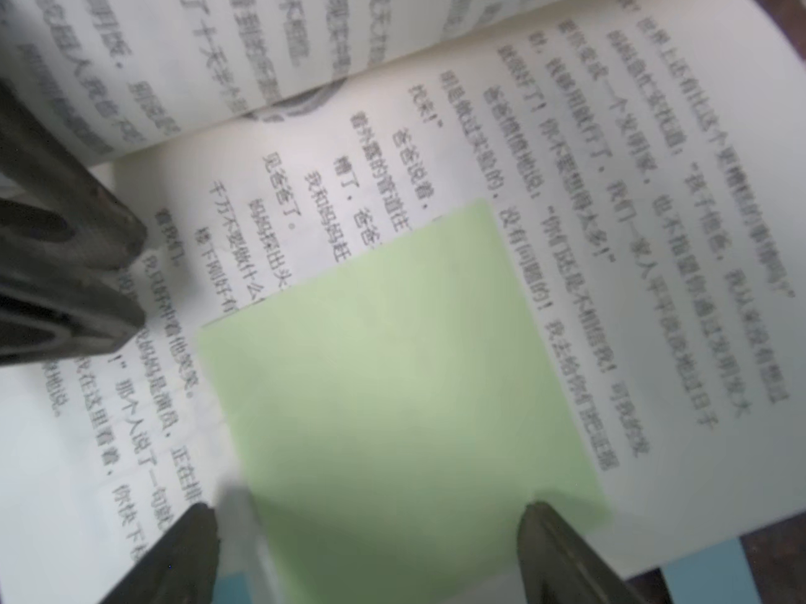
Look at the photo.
Which way would you flick the green sticky note, right or left from the camera's view, to shrink its gap to the book?
Answer:
right
If this photo were printed on thin paper and viewed through the back against a light, would the book appear to the right or left of the green sticky note?
Answer:
left
